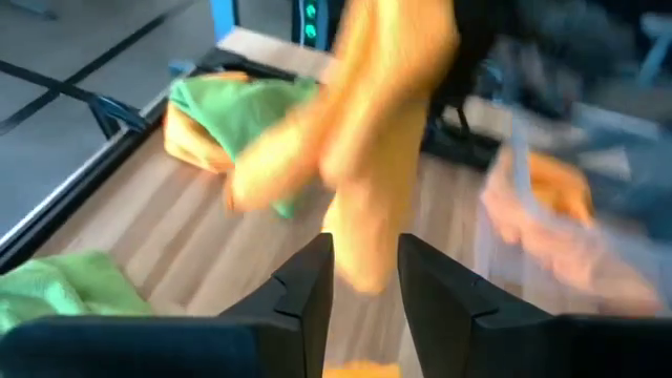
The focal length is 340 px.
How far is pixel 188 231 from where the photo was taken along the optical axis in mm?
408

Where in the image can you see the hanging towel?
(368, 158)

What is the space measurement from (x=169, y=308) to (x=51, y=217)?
0.174 meters

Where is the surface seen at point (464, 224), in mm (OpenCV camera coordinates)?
(172, 44, 463)

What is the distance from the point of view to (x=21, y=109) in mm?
1622

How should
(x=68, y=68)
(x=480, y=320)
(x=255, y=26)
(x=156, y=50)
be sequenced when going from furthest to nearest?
1. (x=255, y=26)
2. (x=156, y=50)
3. (x=68, y=68)
4. (x=480, y=320)

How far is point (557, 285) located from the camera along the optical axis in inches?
16.55

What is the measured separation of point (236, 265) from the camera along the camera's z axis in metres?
0.390

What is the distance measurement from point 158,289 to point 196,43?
215.7cm

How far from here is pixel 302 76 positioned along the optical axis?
23.69 inches

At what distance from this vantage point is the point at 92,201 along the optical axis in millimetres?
416

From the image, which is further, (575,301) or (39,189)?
(39,189)

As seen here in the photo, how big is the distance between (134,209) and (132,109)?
0.145 m

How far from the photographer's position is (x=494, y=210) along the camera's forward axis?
0.404 metres

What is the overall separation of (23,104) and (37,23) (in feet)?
2.571

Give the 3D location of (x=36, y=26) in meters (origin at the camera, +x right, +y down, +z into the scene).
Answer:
(-1.816, -0.994, 2.029)

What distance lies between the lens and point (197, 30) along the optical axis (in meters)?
2.205

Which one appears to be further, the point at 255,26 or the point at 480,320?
the point at 255,26
